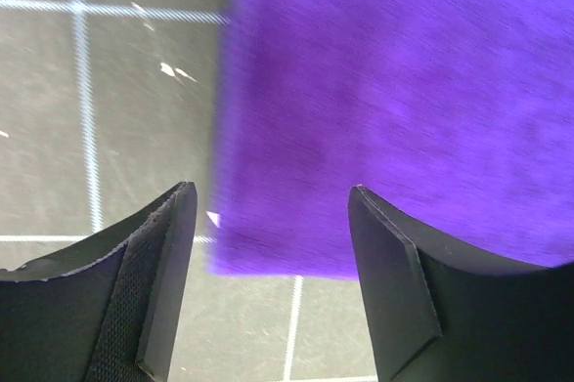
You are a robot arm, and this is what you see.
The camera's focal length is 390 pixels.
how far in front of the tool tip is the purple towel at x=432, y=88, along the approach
2.2 in.
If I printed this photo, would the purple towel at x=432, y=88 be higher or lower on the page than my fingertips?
Higher.
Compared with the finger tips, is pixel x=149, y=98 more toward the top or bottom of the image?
Top.
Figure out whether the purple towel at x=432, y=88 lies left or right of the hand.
Right.
